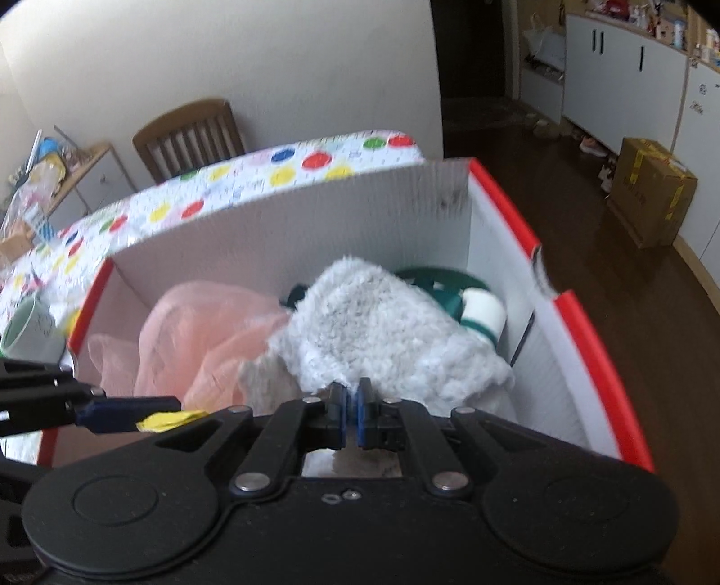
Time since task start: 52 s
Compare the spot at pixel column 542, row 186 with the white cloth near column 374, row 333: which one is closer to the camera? The white cloth near column 374, row 333.
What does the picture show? It shows my gripper over an open white box with red edges that holds a fluffy pale cloth, a sheer pink material and some green and white items.
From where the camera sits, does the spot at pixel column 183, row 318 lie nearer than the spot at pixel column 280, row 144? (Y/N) Y.
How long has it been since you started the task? It has been 52 seconds since I started the task.
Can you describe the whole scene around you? My gripper is in front of an open box with red edges, which holds a fluffy pale cloth, something sheer and pink, and green and white items. Behind it are a table covered in colourful dots and a wooden chair against a plain wall. To the right, a taped cardboard box sits on a dark floor near white cabinets.
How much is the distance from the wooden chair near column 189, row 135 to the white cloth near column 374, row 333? 124.6 centimetres.
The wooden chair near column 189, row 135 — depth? 102.6 centimetres.
